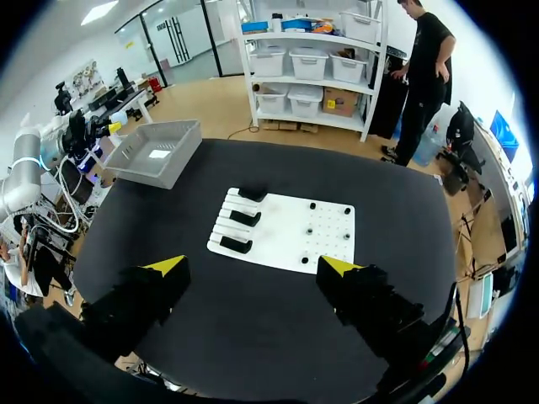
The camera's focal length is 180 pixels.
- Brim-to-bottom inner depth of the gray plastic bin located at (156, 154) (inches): 3.1in
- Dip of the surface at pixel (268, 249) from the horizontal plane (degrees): 1°
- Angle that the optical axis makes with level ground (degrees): 58°
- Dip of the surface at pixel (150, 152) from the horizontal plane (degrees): 3°
